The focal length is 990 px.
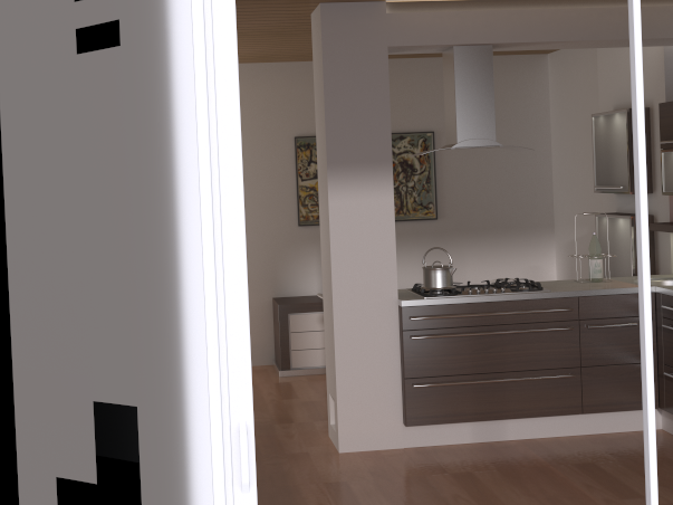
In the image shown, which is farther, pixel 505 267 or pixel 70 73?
pixel 505 267

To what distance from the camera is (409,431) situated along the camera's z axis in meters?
6.11

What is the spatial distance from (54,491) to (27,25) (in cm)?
112

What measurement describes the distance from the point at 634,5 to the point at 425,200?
647cm

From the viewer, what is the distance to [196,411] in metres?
2.43

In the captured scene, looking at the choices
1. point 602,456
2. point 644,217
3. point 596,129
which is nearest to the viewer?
point 644,217

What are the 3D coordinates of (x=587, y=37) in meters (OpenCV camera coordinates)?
(1.54, -1.32, 6.12)

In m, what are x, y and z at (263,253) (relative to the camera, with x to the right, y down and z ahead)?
(-0.65, 0.00, 8.84)

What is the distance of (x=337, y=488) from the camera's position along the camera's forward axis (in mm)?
5371

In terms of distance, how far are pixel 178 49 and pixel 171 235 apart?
1.47 ft

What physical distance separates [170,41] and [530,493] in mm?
3627

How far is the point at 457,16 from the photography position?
235 inches

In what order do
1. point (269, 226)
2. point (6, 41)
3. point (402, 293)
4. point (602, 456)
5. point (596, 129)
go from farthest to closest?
point (269, 226) > point (596, 129) > point (402, 293) > point (602, 456) > point (6, 41)

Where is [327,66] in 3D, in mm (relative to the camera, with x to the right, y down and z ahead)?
(-54, -1111, 5873)

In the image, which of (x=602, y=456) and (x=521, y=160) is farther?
(x=521, y=160)

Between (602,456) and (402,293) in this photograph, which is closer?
(602,456)

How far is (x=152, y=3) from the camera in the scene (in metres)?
2.34

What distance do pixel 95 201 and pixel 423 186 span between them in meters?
6.82

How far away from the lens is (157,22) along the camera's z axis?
2.34 metres

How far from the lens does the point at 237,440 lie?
248 cm

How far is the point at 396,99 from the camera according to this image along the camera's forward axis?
894 centimetres

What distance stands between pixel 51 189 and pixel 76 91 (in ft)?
0.80

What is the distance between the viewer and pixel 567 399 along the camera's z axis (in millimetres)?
6176
